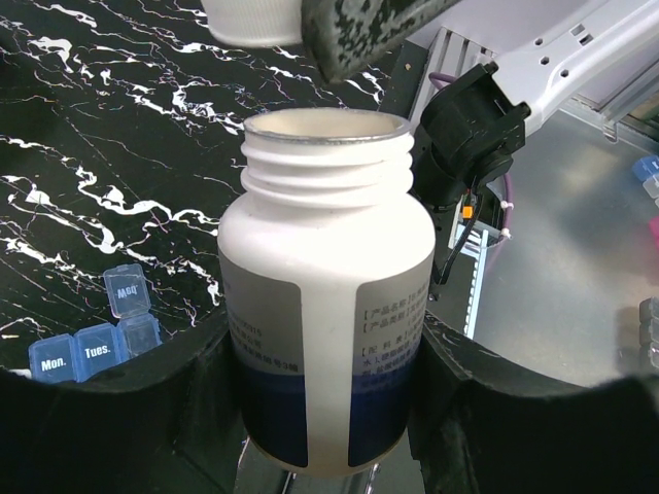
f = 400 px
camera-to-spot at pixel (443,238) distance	433mm
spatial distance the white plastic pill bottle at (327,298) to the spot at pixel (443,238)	377mm
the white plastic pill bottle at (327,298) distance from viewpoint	77mm
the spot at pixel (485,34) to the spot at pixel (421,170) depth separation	202mm
